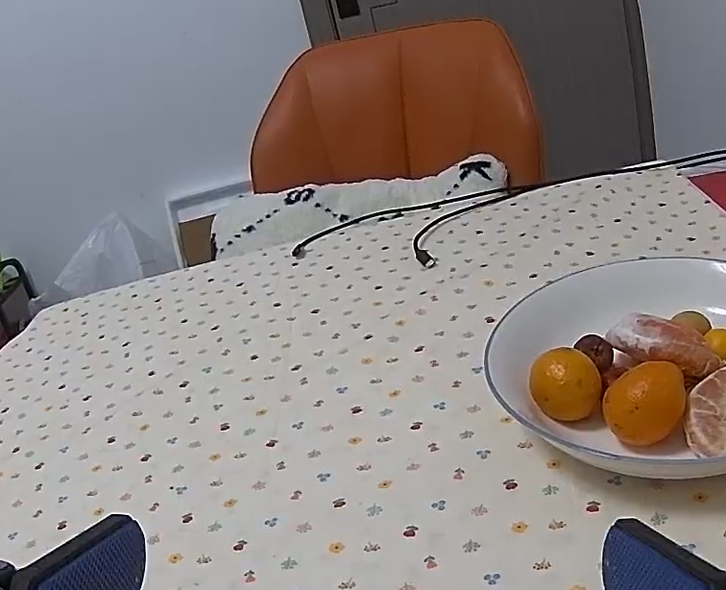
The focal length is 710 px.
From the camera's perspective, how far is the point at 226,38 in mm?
1818

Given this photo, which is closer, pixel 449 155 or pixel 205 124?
pixel 449 155

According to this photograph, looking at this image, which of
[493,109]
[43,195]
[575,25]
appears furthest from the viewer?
[43,195]

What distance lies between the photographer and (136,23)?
5.850 feet

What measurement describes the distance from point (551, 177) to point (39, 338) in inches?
62.57

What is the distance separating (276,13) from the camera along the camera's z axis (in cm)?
179.7

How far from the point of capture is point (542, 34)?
71.73 inches

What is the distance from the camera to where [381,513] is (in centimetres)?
35.5

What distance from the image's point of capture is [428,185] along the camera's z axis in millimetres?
1047

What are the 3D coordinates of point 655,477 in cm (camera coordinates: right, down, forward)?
(13.6, 8.3, 30.7)

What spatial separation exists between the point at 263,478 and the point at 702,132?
5.132 feet

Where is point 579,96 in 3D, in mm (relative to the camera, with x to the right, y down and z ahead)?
(600, -561, 1894)

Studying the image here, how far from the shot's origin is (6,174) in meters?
1.93

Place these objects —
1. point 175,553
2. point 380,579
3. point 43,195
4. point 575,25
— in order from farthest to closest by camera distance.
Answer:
point 43,195
point 575,25
point 175,553
point 380,579

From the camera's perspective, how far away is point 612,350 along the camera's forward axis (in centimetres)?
39.5

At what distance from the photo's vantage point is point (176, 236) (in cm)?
196.8

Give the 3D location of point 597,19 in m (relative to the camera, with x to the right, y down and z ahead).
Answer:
(0.639, -0.766, 1.804)

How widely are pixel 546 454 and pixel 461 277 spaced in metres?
0.24

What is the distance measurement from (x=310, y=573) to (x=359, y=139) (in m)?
0.92

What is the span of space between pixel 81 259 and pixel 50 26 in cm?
67.0

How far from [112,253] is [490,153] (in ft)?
3.73

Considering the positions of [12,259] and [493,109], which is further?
[12,259]

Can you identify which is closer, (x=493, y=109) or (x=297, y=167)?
(x=493, y=109)
